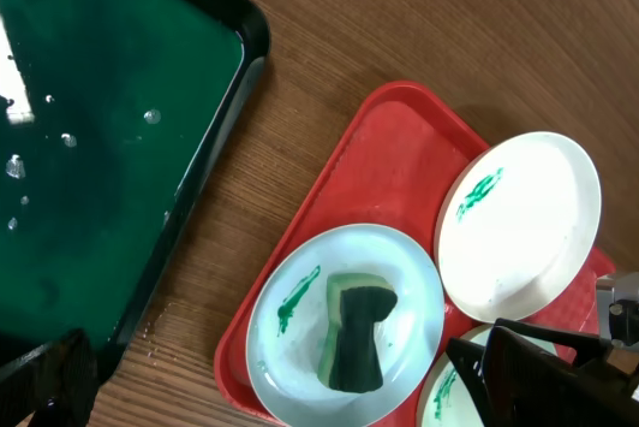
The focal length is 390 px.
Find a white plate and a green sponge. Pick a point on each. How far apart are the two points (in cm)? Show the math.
White plate: pixel (370, 248), depth ≈ 33.6 cm
Green sponge: pixel (359, 294), depth ≈ 30.5 cm
Gap in the image plane ≈ 3.6 cm
Depth gap = 33.6 − 30.5 = 3.1 cm
Total distance = √(gap in the image plane² + depth gap²) = √(3.6² + 3.1²) = 4.8 cm
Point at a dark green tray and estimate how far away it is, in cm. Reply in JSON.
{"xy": [40, 247], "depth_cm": 25.5}
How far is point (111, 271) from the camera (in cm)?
27.2
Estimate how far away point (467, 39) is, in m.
0.350
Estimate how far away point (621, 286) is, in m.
0.229
